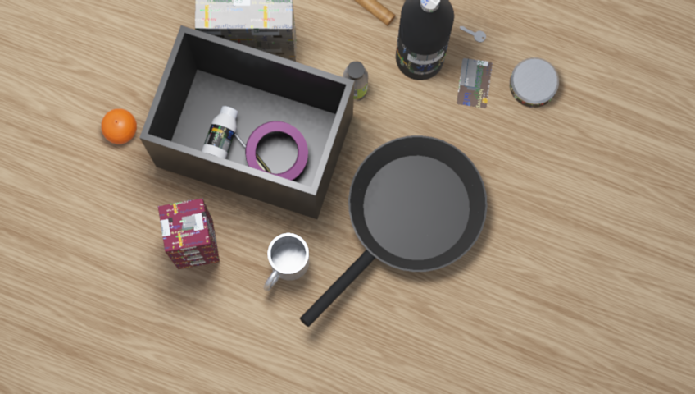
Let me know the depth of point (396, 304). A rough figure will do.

About 2.5 m

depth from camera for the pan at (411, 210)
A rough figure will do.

About 2.6 m

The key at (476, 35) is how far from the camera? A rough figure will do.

About 2.6 m

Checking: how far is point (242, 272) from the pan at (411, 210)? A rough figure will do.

About 0.3 m

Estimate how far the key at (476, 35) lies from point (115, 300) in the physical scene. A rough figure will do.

About 0.8 m

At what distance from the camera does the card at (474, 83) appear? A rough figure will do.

About 2.6 m

